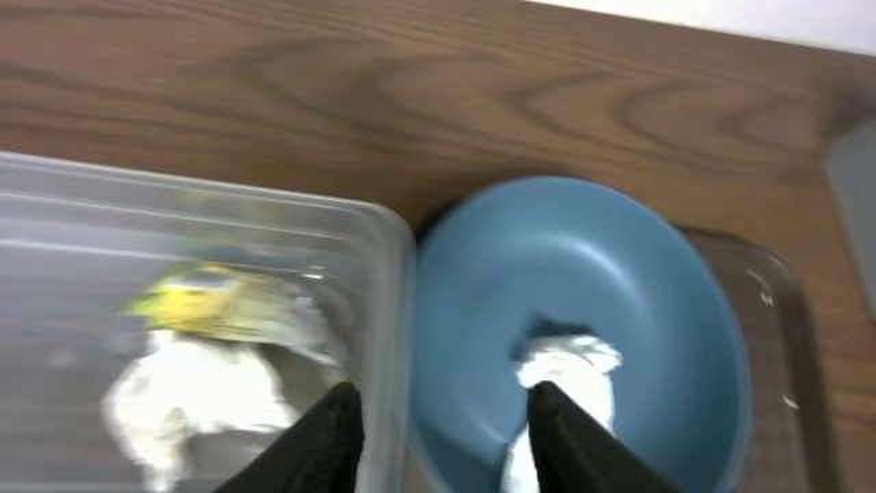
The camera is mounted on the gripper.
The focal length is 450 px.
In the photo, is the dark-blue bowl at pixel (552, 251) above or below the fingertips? The dark-blue bowl at pixel (552, 251) appears above the fingertips in the photo.
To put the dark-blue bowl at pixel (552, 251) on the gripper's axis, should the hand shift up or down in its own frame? Go down.
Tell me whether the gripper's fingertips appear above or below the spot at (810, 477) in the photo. The gripper's fingertips appear above the spot at (810, 477) in the photo.
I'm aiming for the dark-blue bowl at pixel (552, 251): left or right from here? Right for the dark-blue bowl.
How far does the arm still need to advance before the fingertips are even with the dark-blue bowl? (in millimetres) Roughly 195 millimetres.
